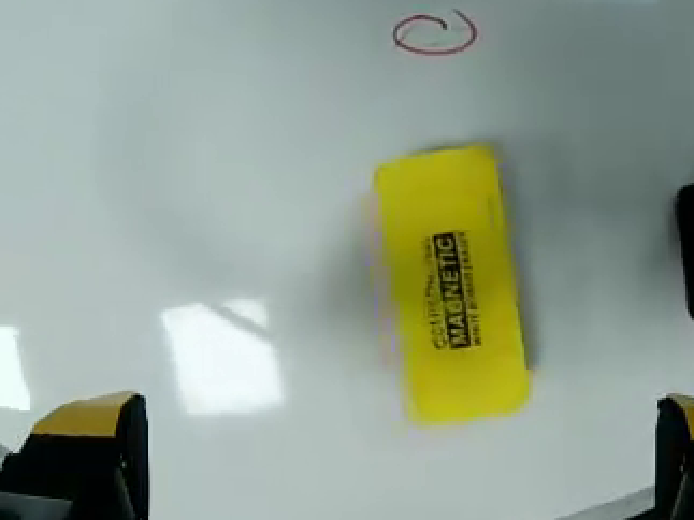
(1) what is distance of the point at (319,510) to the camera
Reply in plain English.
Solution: Its depth is about 21 cm.
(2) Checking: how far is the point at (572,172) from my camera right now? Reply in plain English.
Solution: Approximately 19 cm.
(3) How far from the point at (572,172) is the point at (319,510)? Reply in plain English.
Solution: About 21 cm, straight-line.
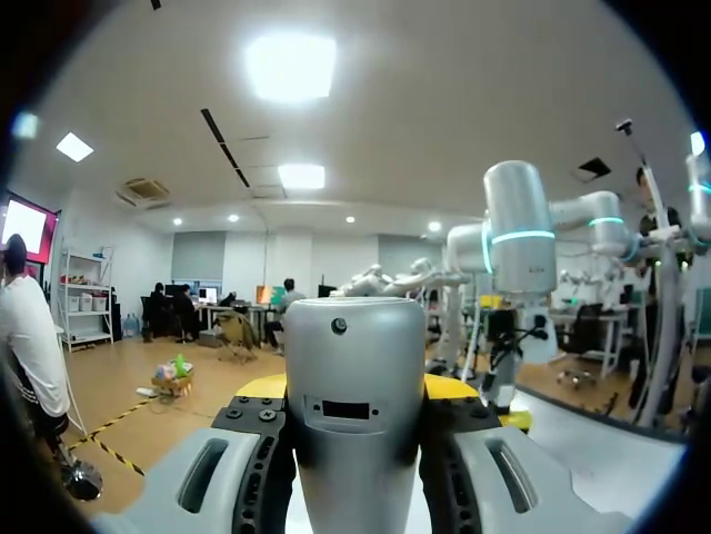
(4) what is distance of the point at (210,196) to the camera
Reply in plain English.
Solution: Its depth is about 317 cm.
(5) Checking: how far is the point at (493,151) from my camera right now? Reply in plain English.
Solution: Approximately 212 cm.
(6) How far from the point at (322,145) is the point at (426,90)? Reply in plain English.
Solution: About 128 cm, straight-line.
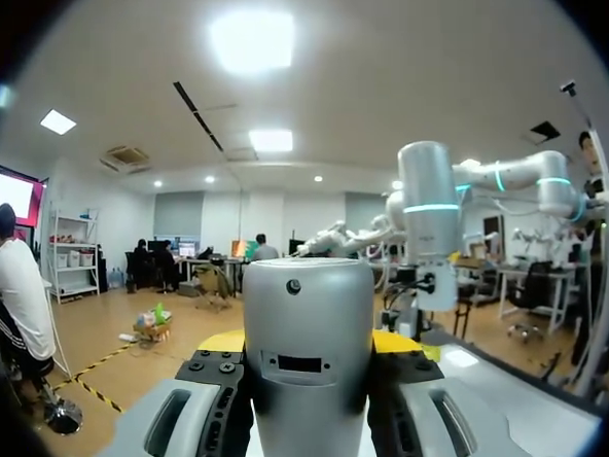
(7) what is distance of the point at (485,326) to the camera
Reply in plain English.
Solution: Its depth is about 191 cm.
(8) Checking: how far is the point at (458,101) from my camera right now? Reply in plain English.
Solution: Approximately 163 cm.
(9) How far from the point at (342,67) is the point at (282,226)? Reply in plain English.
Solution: About 367 cm, straight-line.
